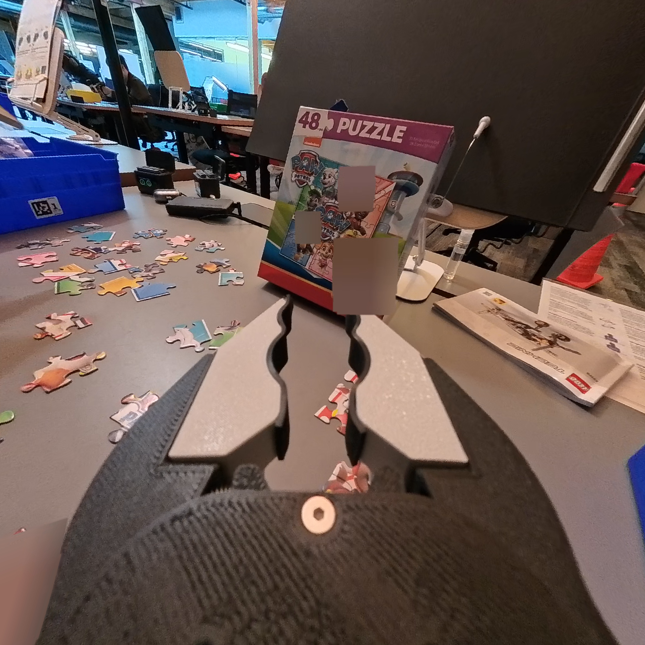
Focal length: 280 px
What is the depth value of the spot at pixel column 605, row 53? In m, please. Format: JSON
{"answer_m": 0.246}
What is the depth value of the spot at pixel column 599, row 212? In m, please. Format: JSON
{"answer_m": 0.258}
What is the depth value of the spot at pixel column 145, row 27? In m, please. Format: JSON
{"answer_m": 2.047}
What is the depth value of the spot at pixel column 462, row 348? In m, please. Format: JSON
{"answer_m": 0.333}
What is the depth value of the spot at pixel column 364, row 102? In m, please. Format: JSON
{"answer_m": 0.351}
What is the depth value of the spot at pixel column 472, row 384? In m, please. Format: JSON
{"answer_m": 0.288}
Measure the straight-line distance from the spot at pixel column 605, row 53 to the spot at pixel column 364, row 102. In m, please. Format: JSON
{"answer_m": 0.226}
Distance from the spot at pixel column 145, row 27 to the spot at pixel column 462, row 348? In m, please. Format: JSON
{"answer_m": 3.174}
